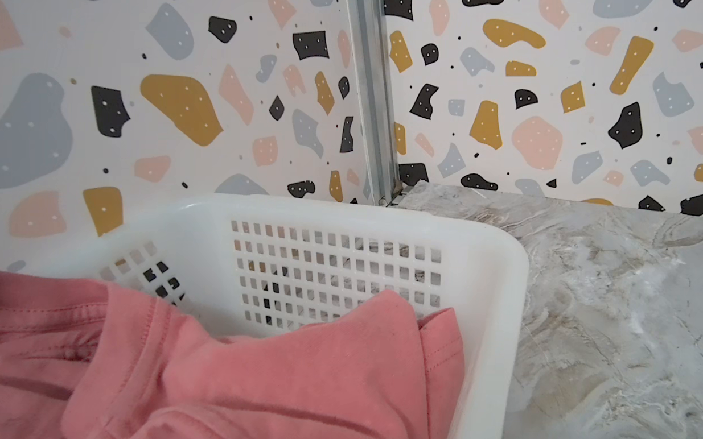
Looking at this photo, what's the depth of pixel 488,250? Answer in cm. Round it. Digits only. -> 20
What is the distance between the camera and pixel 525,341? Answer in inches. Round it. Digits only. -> 10
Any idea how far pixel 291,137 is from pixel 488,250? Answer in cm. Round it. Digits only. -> 27
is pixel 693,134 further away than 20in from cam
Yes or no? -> no
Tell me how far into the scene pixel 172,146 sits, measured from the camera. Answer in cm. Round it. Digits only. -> 31
